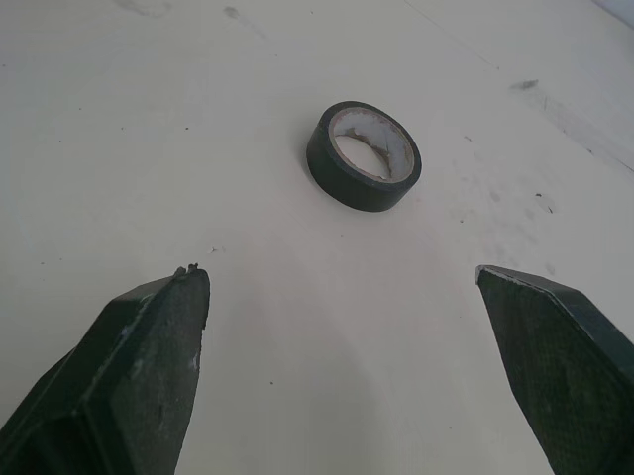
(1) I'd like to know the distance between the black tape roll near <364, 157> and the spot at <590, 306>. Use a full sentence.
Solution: From the black tape roll near <364, 157> to the spot at <590, 306> it is 13 cm.
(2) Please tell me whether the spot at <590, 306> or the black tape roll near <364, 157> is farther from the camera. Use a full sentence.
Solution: In this photo, of the spot at <590, 306> and the black tape roll near <364, 157>, the more distant one is the black tape roll near <364, 157>.
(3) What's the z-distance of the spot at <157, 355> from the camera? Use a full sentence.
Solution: The range from the camera to the spot at <157, 355> is 7 cm.
